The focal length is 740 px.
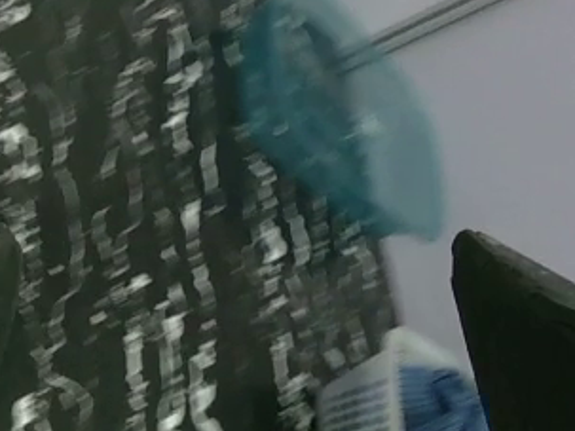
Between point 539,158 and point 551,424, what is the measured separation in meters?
0.89

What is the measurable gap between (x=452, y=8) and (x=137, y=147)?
57.7cm

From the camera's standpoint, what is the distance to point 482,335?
0.13m

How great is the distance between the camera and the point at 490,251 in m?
0.14

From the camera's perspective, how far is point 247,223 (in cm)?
73.8

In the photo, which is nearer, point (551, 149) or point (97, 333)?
point (97, 333)

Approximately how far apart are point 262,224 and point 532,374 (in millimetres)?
653

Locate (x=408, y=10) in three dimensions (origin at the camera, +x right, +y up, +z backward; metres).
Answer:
(0.173, 0.294, -1.046)

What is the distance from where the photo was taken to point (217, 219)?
27.45 inches

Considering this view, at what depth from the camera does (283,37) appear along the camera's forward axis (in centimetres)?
90.8

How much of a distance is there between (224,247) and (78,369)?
0.693ft

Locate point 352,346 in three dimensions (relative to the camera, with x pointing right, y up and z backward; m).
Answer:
(0.069, -0.142, -0.833)

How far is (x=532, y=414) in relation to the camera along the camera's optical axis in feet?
0.36

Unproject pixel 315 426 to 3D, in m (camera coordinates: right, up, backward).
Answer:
(0.026, -0.199, -0.730)

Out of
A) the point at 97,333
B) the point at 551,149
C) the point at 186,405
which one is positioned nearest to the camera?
the point at 97,333

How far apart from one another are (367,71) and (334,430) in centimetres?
55.8

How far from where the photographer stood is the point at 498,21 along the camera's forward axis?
0.99 meters

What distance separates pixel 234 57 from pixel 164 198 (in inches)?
9.34

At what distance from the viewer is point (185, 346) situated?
2.009ft

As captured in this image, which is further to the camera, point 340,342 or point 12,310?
point 340,342

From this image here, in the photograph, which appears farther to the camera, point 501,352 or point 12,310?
point 12,310

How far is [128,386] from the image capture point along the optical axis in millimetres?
549

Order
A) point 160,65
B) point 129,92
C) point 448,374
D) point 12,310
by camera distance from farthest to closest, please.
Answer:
point 448,374 > point 160,65 > point 129,92 > point 12,310
